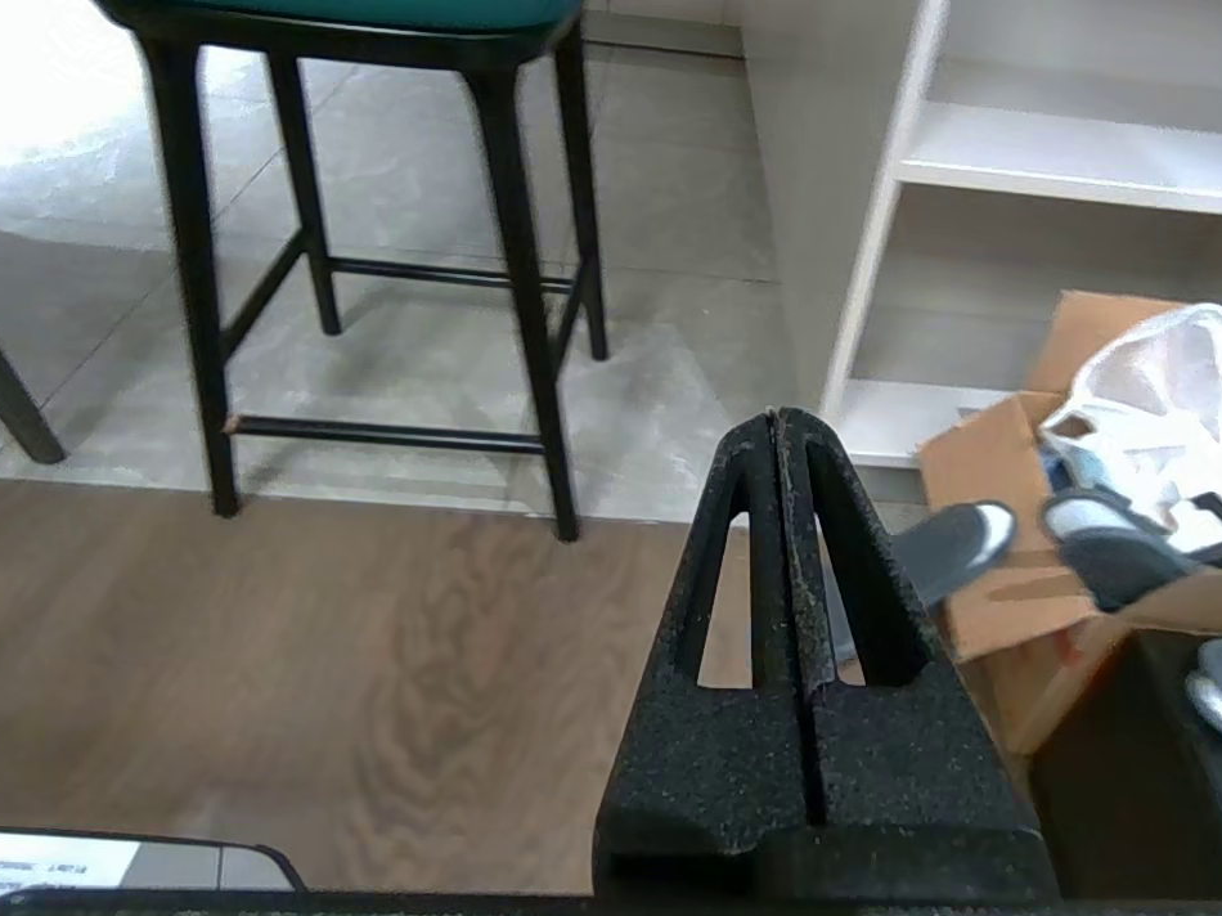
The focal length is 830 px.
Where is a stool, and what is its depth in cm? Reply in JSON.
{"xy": [477, 49], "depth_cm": 64.4}
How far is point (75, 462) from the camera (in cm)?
100.2
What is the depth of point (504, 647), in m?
0.878
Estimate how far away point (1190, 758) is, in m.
0.578
